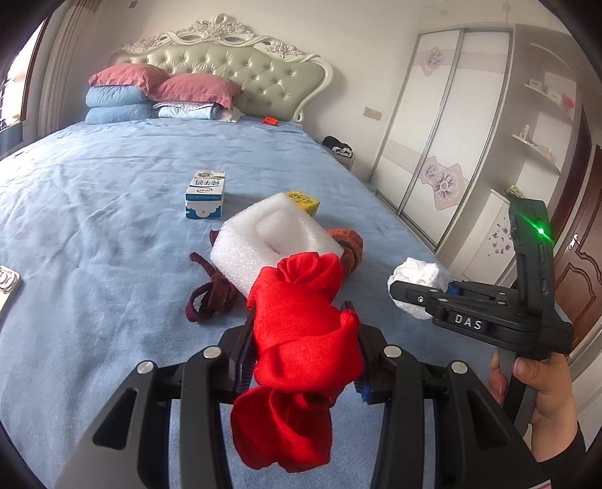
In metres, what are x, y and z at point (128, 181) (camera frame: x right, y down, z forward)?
(-0.342, -0.138, 0.345)

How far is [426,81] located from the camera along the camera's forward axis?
4.719ft

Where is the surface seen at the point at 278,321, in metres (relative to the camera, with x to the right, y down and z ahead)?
(-0.010, 0.027, 0.089)

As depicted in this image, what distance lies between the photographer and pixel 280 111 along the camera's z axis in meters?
1.684

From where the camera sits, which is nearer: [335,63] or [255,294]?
[255,294]

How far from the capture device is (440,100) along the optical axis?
1.334 meters

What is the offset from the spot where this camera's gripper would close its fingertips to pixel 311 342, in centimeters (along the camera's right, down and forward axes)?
(0.3, -0.4, -5.5)

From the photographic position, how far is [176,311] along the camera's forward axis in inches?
6.83

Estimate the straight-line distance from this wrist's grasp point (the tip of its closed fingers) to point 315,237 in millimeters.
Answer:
91

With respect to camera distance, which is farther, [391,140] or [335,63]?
[391,140]

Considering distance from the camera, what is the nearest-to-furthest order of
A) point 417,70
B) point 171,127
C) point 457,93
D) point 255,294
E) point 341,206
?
point 255,294 → point 341,206 → point 171,127 → point 457,93 → point 417,70

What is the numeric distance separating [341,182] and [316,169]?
0.098 metres

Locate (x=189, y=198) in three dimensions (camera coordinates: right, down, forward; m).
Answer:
(-0.149, -0.070, 0.275)

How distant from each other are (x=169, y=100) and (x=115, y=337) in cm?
164.0

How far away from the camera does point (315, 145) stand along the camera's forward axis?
3.717 ft

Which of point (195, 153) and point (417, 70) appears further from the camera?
point (417, 70)

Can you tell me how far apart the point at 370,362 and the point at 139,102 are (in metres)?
1.788

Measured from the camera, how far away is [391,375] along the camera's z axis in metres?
0.068

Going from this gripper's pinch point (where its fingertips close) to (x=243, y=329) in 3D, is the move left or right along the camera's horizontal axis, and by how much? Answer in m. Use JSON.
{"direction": "left", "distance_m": 0.024}

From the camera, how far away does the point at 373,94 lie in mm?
1798

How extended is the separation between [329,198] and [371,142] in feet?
6.588

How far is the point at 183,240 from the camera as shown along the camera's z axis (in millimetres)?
252

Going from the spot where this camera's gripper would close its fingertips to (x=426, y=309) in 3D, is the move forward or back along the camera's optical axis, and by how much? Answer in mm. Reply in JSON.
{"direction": "forward", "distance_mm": 30}

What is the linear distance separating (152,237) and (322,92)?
2.104 m

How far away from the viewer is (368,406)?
14.1 cm

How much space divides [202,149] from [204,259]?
21.06 inches

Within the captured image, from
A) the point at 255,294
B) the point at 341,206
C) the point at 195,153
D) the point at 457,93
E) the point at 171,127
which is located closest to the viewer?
the point at 255,294
